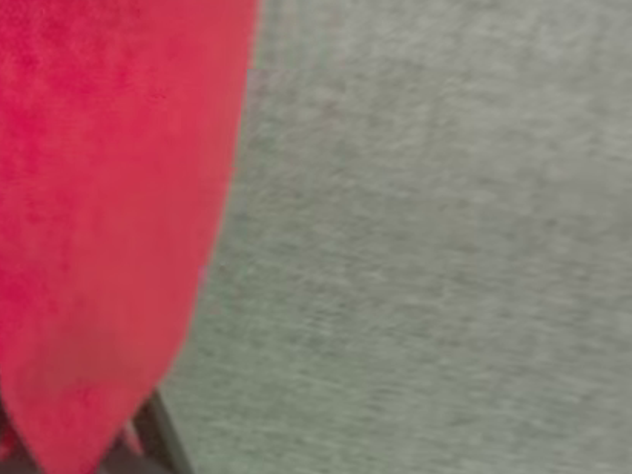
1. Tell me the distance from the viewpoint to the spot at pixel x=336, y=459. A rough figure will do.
0.14 metres or so.
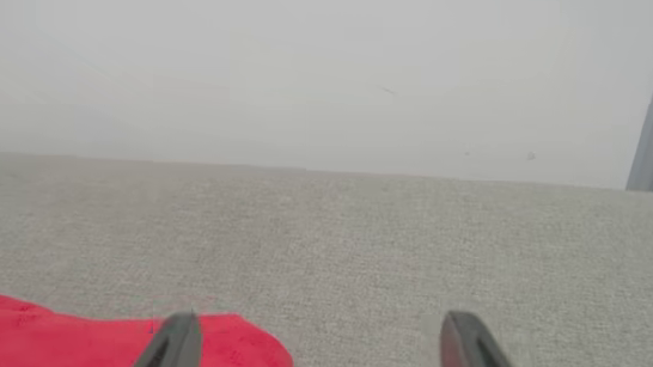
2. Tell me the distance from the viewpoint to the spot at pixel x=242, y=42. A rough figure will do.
0.61 metres or so.
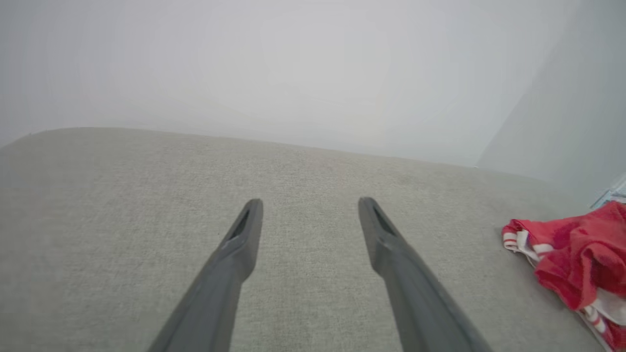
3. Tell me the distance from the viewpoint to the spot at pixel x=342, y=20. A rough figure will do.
0.44 metres or so.
